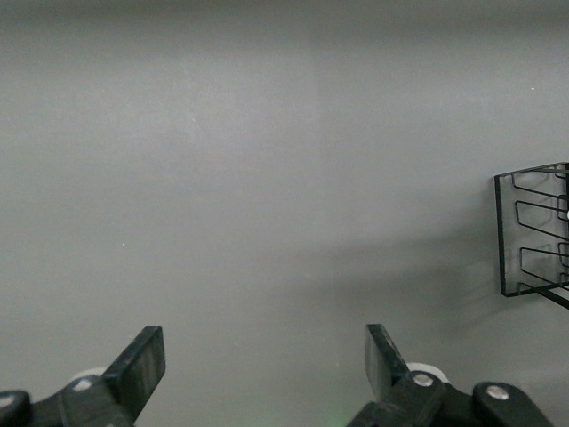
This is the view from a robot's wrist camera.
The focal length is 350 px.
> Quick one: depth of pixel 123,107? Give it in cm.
56.9 cm
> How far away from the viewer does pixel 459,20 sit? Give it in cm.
56.2 cm
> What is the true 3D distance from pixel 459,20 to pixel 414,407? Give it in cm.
65.1 cm
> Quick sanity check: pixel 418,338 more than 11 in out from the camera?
yes
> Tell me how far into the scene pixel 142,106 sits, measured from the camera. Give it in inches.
22.4 in
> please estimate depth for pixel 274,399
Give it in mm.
660 mm
